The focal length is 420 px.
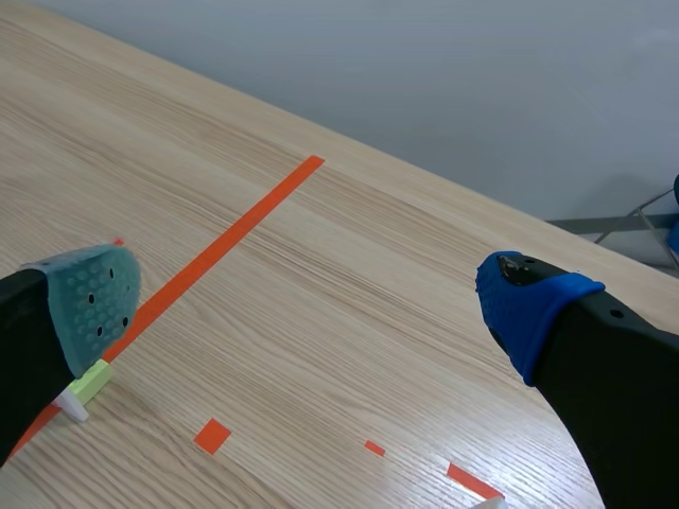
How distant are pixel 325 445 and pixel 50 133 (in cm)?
48.9

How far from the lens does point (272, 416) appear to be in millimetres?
323

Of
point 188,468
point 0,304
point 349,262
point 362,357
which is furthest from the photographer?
point 349,262

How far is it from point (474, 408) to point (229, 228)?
0.963 ft

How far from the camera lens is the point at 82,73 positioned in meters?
0.59

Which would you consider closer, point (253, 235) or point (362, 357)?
point (362, 357)

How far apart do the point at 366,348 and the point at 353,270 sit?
0.09 metres

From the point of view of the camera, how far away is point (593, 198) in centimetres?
132.3

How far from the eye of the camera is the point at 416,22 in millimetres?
908

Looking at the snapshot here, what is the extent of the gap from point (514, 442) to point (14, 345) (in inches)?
13.75

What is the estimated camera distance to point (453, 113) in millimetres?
1096

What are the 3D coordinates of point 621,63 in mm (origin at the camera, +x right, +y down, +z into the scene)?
(649, -448, 967)

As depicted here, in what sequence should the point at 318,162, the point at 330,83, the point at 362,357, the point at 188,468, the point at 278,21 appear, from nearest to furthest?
the point at 188,468
the point at 362,357
the point at 318,162
the point at 278,21
the point at 330,83

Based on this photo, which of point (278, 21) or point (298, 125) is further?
point (278, 21)

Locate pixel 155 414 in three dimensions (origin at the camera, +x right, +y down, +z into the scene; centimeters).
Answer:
(-14.5, 12.3, 31.3)

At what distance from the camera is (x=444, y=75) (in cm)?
101.3

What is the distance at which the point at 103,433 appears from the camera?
300mm

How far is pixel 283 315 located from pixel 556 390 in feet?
1.02

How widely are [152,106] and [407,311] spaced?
0.44 meters

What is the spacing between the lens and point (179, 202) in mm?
454

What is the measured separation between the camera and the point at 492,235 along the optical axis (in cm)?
47.6

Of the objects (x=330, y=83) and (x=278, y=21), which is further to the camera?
(x=330, y=83)

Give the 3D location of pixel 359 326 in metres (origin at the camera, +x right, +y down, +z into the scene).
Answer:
(0.012, 0.068, 0.383)
